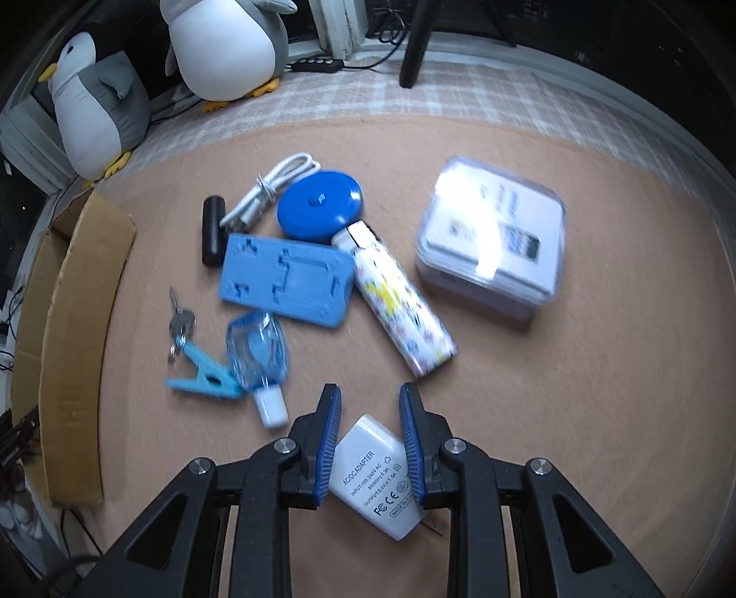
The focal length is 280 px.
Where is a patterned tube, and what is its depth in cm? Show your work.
Position in the image: (400, 303)
Edges: (372, 310), (412, 284)
Apparent span = √((412 - 372)² + (310 - 284)²) = 48 px
Actual span ≈ 2.3 cm
Distance = focal length · actual span / apparent span = 280 · 2.3 / 48 = 13.4 cm
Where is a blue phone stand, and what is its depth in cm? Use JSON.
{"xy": [287, 278], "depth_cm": 14.0}
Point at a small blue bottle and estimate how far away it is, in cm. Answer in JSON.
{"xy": [260, 354], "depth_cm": 13.1}
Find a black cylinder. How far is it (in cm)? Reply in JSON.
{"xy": [213, 230], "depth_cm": 15.4}
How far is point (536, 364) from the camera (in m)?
0.124
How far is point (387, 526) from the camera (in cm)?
9.2
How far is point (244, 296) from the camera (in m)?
0.145
